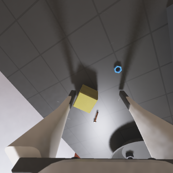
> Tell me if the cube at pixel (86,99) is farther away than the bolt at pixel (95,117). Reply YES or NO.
NO
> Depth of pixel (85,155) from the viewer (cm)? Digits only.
22.6
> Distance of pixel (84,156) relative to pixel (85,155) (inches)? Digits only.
0.2
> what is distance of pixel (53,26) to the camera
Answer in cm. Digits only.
11.6
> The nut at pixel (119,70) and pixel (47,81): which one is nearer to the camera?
nut at pixel (119,70)
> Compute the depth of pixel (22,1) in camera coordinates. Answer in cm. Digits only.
11.1
